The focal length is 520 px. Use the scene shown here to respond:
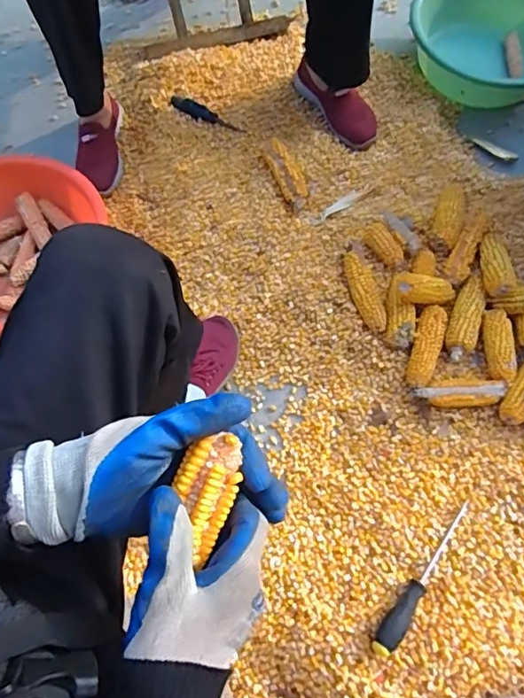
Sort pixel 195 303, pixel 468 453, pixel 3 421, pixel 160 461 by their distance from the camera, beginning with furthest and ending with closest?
pixel 195 303 > pixel 468 453 > pixel 3 421 > pixel 160 461

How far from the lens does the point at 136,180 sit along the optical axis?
1015 mm

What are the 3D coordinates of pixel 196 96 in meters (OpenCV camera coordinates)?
(-0.137, -0.526, 1.090)

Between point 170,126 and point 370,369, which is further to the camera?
point 170,126

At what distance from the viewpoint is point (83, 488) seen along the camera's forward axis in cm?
31.6

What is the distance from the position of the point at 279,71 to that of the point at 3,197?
0.636 metres

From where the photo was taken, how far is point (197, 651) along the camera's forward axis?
0.952ft

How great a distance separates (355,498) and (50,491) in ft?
1.890

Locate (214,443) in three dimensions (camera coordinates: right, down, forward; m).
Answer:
(-0.032, 0.063, 0.344)

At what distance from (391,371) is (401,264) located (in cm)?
19.6

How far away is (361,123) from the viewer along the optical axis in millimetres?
1031

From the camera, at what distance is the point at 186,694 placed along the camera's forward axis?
280mm

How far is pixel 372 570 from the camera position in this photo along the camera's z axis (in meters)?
0.740

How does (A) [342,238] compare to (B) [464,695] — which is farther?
(A) [342,238]

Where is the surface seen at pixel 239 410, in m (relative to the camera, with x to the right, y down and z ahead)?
(-0.014, 0.040, 0.333)

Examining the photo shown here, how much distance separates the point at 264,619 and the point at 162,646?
0.485 meters

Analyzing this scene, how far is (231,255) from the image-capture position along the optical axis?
3.110ft

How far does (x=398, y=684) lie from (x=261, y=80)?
3.710 ft

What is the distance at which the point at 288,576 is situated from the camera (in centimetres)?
74.2

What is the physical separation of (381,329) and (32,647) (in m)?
0.702

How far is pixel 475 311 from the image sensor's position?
2.854ft

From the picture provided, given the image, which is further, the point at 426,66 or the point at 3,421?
the point at 426,66

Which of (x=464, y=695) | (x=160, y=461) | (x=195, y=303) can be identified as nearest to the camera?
(x=160, y=461)
